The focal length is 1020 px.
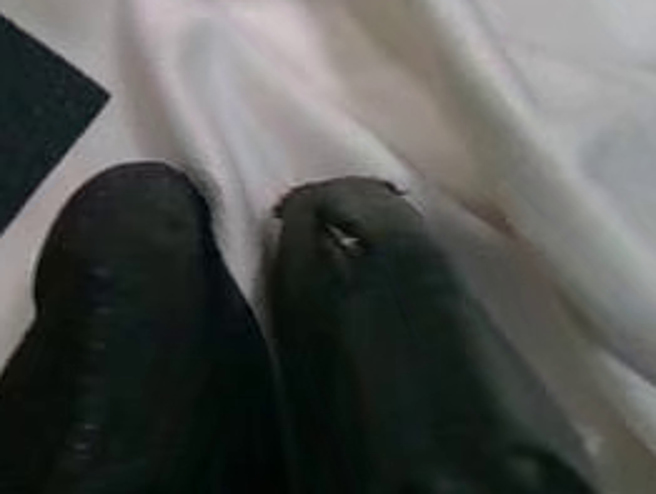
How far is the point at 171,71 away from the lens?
0.331 feet

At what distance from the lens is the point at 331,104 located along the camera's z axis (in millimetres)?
104

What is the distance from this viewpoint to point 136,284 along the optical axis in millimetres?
74

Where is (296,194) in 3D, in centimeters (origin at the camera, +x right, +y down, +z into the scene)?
(-0.3, -0.5, 9.1)

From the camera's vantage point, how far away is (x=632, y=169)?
10.1 centimetres

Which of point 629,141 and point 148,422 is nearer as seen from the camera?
point 148,422

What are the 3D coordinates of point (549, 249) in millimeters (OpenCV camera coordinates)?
(19, 0, 93)

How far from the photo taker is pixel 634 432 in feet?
0.323

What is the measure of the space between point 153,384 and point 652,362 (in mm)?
46

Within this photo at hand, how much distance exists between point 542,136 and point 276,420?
34 millimetres

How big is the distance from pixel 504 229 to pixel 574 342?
1.2 centimetres

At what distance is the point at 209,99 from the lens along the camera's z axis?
0.101 metres

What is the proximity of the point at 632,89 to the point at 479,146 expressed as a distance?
0.81 inches

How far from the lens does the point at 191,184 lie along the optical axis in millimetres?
94

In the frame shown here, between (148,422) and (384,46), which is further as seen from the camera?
(384,46)

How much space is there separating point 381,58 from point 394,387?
0.158 feet

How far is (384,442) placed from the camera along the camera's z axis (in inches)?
2.59

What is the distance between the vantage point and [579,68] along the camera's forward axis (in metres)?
0.109

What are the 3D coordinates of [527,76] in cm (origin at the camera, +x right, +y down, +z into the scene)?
(1.9, -1.7, 10.4)
